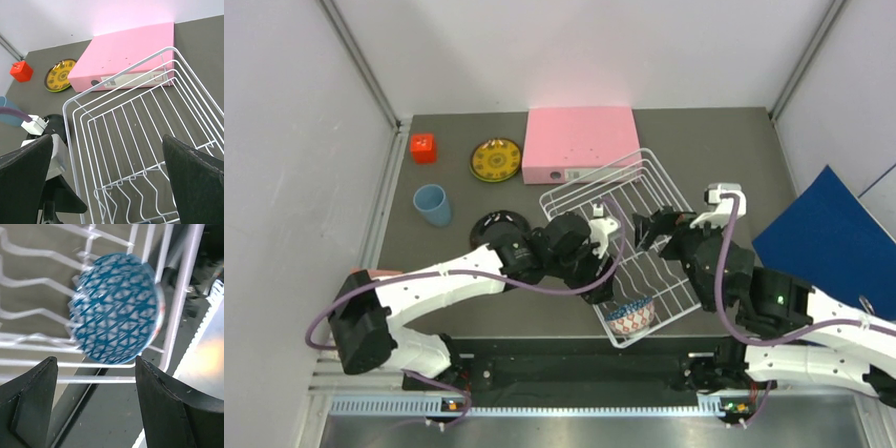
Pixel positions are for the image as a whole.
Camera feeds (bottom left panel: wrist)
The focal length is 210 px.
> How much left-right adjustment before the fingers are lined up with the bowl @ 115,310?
Right: 2.1 cm.
